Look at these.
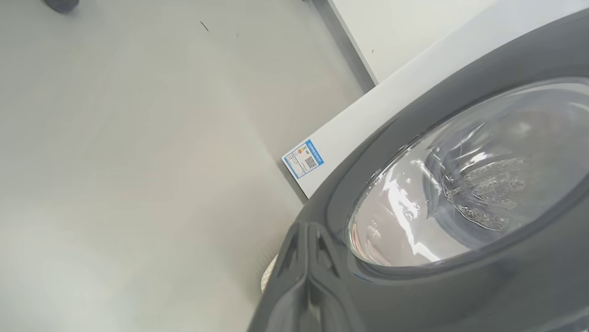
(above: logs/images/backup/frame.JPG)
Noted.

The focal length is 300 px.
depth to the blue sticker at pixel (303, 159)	674 millimeters
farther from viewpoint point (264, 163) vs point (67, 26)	point (264, 163)
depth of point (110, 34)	557 millimeters
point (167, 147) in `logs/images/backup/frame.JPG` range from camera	570 millimeters
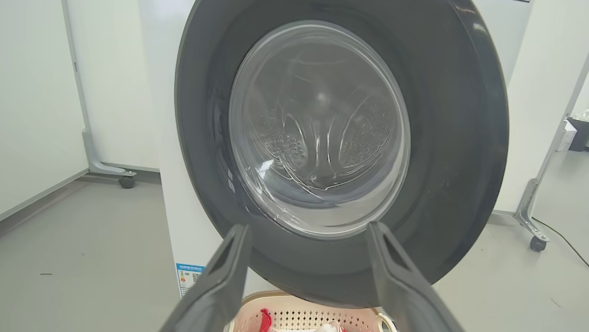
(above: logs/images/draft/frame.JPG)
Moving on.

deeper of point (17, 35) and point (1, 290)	point (17, 35)
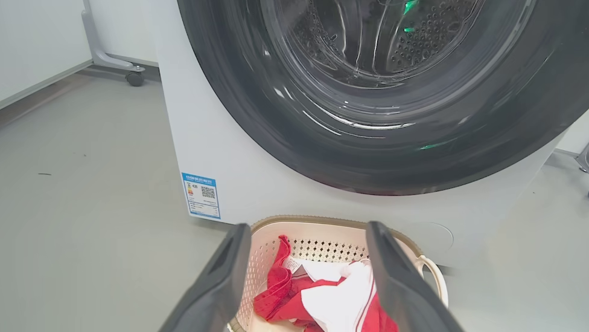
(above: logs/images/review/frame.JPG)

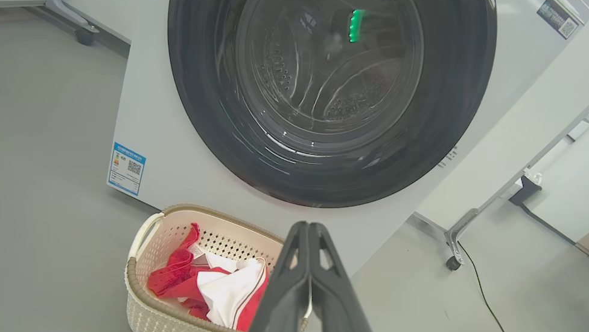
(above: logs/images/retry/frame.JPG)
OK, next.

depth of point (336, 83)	444 millimeters
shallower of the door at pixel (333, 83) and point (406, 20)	point (406, 20)
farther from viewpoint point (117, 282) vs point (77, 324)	point (117, 282)
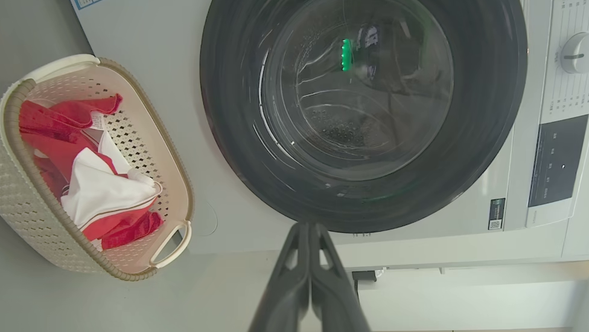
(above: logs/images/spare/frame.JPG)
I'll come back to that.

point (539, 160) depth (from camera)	382 millimeters
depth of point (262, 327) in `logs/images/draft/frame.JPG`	544 millimeters
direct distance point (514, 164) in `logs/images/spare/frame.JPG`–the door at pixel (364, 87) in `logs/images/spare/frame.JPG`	234 millimeters
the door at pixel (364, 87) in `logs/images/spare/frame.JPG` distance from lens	445 millimeters
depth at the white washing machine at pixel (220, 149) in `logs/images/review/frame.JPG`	451 millimeters
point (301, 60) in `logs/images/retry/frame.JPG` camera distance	448 millimeters
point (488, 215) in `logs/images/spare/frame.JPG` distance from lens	423 millimeters
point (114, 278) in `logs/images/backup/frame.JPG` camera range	452 millimeters
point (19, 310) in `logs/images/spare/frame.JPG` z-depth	387 millimeters
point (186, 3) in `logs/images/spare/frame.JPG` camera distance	419 millimeters
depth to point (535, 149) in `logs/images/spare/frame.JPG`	379 millimeters
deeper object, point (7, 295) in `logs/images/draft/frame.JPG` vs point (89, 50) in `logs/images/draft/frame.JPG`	point (89, 50) in `logs/images/draft/frame.JPG`
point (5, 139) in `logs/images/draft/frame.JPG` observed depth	808 millimeters
